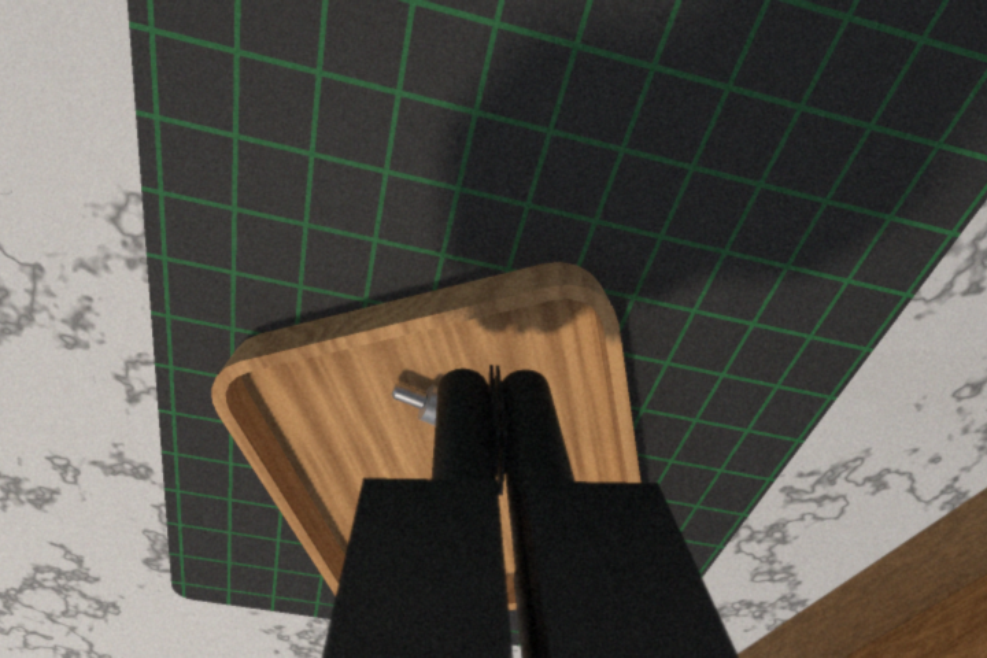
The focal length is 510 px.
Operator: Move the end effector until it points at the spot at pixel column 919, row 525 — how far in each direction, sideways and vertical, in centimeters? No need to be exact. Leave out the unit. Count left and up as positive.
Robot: -18, -9
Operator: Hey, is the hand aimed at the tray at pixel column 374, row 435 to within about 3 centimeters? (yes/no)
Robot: no
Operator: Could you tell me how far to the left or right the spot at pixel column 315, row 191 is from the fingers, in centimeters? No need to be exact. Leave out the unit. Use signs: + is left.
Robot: 5
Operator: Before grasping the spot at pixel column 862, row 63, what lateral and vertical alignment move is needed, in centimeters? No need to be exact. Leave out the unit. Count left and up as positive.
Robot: -9, 8
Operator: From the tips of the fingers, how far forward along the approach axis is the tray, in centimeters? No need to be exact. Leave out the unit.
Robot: 3
